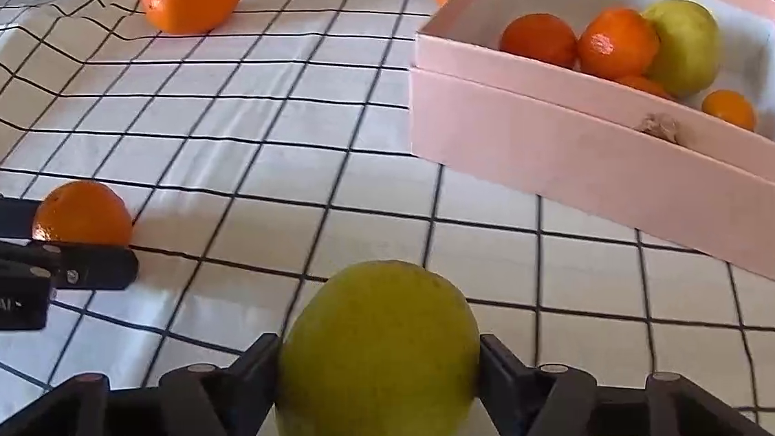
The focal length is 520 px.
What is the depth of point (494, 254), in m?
0.215
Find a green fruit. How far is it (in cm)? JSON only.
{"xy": [379, 360], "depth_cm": 11.1}
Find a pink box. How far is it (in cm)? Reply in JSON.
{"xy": [746, 198], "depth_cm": 17.4}
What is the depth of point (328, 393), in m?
0.110
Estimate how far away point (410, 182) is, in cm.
24.5
